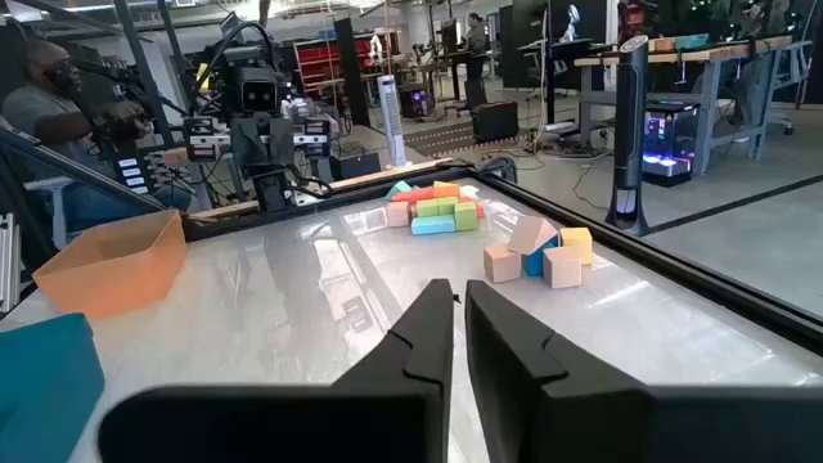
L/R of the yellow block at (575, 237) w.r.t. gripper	Right.
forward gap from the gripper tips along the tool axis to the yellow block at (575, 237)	31.6 centimeters.
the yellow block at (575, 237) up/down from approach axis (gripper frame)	10.7 centimeters down.
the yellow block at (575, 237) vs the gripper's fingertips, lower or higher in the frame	Higher.
